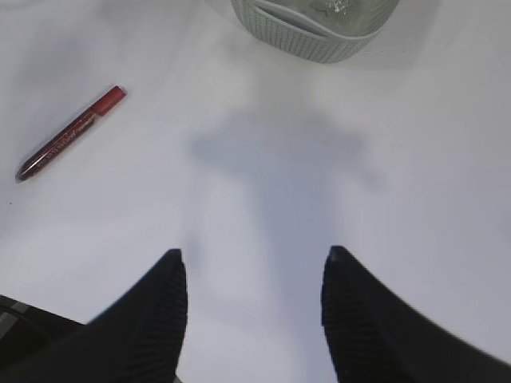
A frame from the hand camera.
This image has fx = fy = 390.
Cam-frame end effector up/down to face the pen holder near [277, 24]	up
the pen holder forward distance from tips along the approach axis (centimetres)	26
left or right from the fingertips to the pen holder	right
